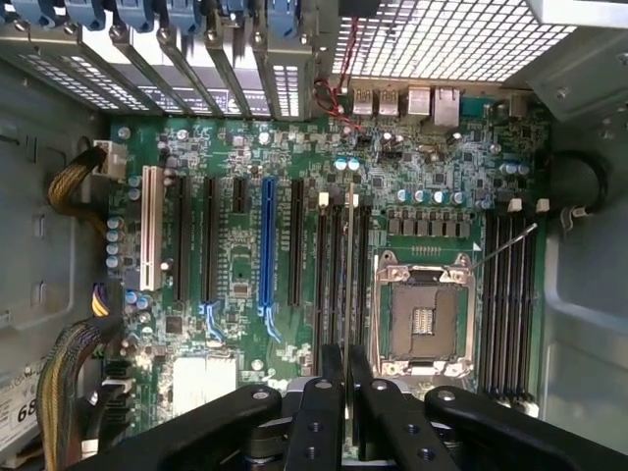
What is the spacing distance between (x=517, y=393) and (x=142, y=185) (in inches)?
12.18

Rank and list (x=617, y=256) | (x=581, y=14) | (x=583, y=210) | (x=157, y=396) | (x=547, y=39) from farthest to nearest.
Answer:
1. (x=157, y=396)
2. (x=583, y=210)
3. (x=617, y=256)
4. (x=547, y=39)
5. (x=581, y=14)

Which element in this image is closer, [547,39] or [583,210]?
[547,39]

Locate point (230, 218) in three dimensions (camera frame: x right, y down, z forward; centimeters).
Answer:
(-6.0, -1.6, 28.1)

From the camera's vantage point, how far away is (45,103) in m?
0.218

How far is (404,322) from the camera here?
284 millimetres

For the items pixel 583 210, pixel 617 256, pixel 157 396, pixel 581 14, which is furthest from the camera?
pixel 157 396

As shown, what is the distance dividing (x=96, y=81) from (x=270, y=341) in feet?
0.652

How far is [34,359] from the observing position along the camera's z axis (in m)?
0.217

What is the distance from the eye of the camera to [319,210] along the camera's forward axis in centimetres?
27.8

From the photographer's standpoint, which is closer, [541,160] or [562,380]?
[562,380]

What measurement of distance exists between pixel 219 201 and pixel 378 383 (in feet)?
0.655

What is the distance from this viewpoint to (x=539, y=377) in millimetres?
286

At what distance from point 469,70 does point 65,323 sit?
0.971 feet

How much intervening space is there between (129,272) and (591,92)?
30.4 centimetres

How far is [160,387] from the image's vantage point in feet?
0.924

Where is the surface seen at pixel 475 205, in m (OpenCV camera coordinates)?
(0.120, -0.025, 0.285)

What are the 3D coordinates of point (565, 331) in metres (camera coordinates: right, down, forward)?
(0.176, 0.063, 0.266)

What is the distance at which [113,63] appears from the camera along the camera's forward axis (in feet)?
0.620

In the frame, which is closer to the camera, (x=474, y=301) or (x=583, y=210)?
(x=583, y=210)

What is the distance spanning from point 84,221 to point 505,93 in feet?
0.986

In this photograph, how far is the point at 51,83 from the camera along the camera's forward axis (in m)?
0.215

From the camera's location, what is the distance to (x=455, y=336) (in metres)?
0.286
